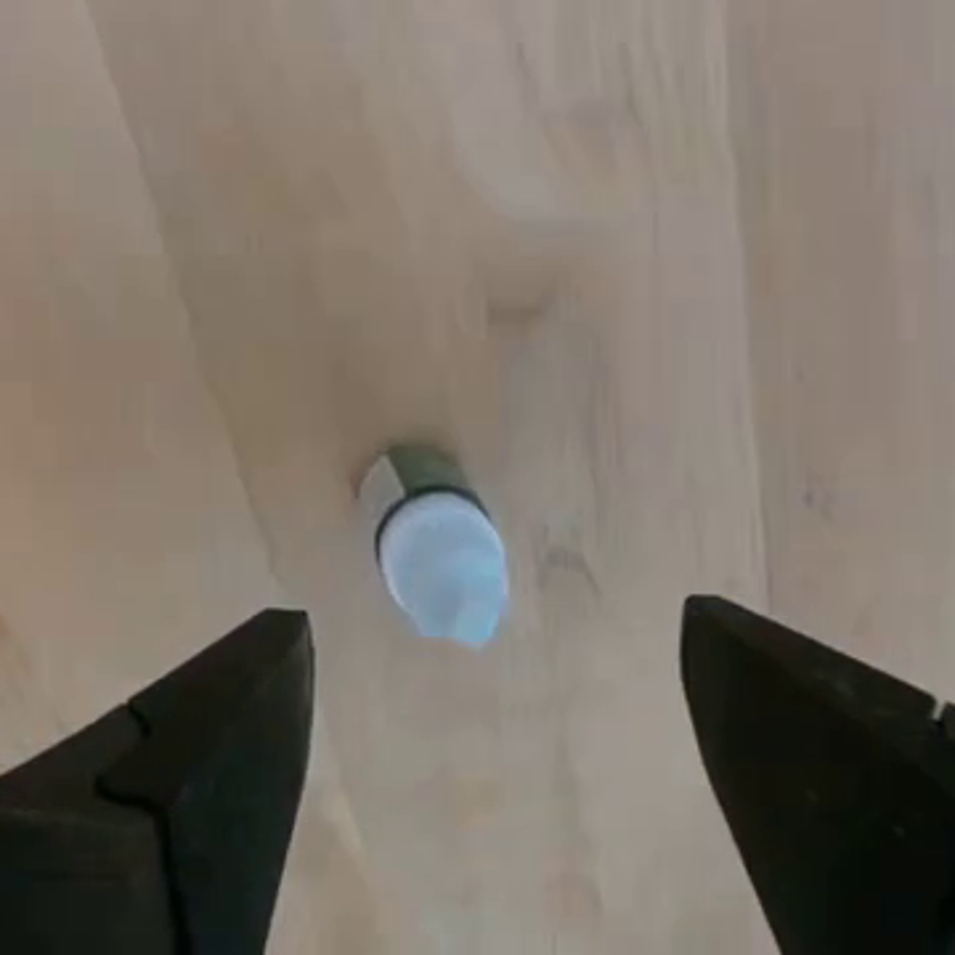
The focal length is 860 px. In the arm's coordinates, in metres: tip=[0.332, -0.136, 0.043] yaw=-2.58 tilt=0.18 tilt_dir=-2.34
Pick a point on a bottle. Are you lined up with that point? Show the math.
Bottle: pixel (441, 547)
Going straight down, the gripper lands at: (480, 586)
Error right in the picture ≈ -0.005 m
Error up in the picture ≈ 0.005 m
Picture right, in the arm's axes = (cos(yaw), sin(yaw)) = (cos(-2.58), sin(-2.58)) = (-0.846, -0.533)
Picture up, in the arm's axes = (-sin(yaw), cos(yaw)) = (0.533, -0.846)
Move = error right · picture right + error up · picture up = -0.005 · (-0.846, -0.533) + 0.005 · (0.533, -0.846) = (0.007, -0.002) m
New position = tip + move = (0.332, -0.136) + (0.007, -0.002) = (0.339, -0.138) m
Distance to move = √(0.007² + (-0.002)²) = 0.007 m
Lined up (within 0.02 m)? 0.007 < 0.02, so yes
